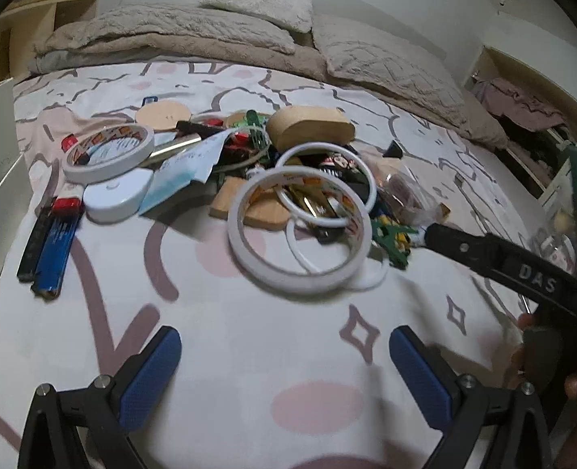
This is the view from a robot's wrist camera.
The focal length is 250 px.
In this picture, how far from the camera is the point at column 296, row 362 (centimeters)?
11.3 centimeters from the camera.
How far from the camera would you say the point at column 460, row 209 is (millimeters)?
It's roughly 313 millimeters from the lens.
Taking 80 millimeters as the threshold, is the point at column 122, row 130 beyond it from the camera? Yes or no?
yes
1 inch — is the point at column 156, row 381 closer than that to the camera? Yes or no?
no
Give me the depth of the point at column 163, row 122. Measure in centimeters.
It's roughly 22.5 centimeters from the lens.
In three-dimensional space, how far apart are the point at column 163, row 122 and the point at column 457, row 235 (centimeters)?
They're about 28.3 centimeters apart.
